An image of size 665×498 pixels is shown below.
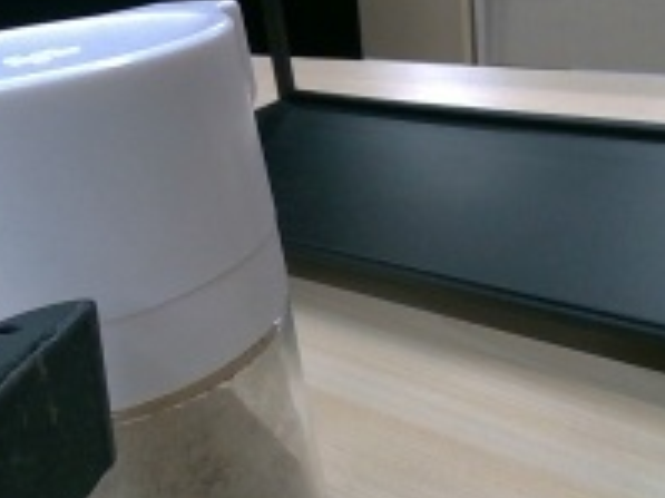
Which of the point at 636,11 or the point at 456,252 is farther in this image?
the point at 636,11

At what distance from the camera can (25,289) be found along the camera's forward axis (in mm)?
77

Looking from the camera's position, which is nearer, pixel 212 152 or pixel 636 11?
pixel 212 152

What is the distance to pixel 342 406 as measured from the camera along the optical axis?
23.1 cm

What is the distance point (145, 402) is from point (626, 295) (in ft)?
0.61

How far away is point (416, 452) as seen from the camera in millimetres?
206

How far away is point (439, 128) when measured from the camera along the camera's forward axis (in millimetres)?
413

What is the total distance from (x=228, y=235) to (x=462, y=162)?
28.1cm

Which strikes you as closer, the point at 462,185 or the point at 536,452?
the point at 536,452

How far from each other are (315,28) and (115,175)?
1.37 metres

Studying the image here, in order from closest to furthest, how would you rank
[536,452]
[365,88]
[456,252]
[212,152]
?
1. [212,152]
2. [536,452]
3. [456,252]
4. [365,88]

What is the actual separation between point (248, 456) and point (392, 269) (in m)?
0.17

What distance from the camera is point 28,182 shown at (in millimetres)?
79

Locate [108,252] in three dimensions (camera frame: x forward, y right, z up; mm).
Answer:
(82, -24, 0)

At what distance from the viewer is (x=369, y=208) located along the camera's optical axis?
330 mm

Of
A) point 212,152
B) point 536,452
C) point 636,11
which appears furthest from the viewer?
point 636,11

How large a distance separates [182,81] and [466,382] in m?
0.17

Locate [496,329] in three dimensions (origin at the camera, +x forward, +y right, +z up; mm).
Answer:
(255, 59, -29)

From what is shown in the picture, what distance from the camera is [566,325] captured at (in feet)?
0.81

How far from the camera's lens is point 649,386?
21.4 cm

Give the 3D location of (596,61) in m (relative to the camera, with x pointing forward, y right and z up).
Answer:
(1.707, 0.633, 0.448)

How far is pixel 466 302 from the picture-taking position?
10.72 inches

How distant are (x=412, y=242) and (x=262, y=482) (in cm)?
18.9
